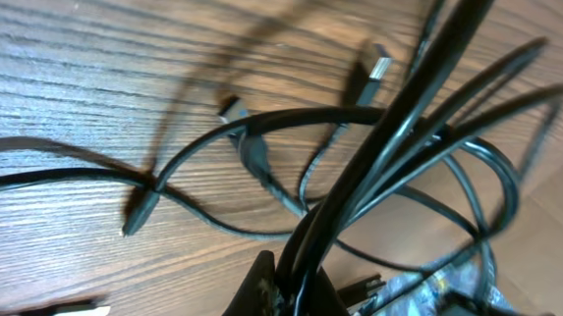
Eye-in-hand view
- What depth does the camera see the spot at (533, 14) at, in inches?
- Roughly 7.6 inches
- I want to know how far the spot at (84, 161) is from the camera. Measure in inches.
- Roughly 5.1 inches
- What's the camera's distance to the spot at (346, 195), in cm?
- Roughly 7.0 centimetres
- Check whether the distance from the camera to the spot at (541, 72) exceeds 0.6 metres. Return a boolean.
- False
